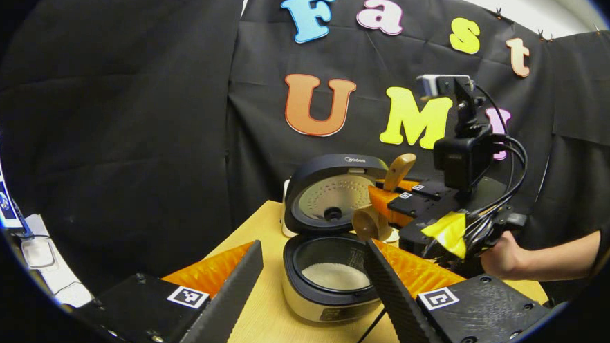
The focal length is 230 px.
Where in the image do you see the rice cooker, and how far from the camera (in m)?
(330,258), 0.528 m

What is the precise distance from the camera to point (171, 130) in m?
0.75

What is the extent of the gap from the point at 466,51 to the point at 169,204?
5.241 ft

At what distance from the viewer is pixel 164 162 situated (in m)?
0.76

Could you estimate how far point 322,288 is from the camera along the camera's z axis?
1.144 ft

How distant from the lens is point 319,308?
0.33 m

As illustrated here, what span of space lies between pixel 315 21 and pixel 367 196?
0.91 m

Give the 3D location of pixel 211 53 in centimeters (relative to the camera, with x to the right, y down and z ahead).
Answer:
(-42.1, -55.9, 76.3)

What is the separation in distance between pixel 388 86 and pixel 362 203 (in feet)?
2.25

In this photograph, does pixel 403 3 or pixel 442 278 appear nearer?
pixel 442 278

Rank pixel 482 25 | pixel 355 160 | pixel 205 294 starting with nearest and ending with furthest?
pixel 205 294
pixel 355 160
pixel 482 25

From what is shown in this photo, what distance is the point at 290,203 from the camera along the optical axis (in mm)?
415

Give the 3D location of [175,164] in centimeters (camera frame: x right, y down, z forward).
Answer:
(-53.9, -1.8, 80.4)

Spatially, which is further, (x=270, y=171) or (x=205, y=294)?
(x=270, y=171)

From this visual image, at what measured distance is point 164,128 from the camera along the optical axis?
71.8cm

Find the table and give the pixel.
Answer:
(268, 327)

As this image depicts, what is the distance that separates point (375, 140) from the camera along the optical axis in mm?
942

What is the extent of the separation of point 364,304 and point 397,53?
1047 mm

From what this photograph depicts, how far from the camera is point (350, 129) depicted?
94.2 centimetres
